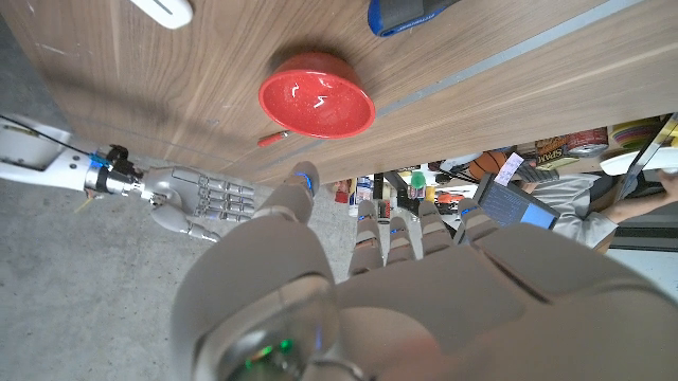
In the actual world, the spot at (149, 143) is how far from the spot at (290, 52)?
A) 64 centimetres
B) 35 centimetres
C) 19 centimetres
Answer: A
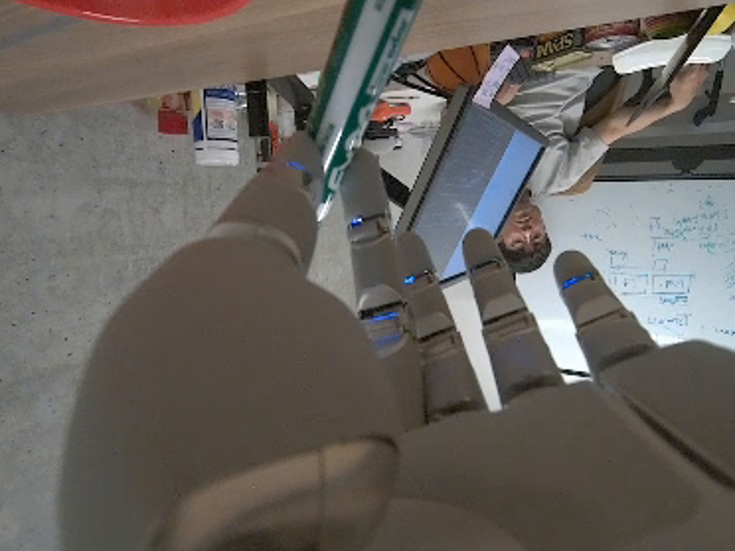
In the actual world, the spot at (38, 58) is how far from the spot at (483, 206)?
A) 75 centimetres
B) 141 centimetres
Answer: A
